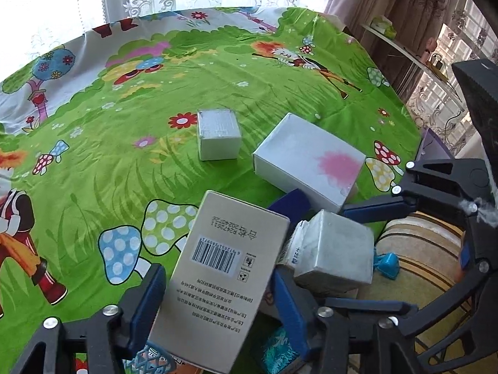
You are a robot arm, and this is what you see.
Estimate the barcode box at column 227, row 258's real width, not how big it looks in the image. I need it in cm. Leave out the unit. 4.8
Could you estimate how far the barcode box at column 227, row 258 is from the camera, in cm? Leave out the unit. 11.3
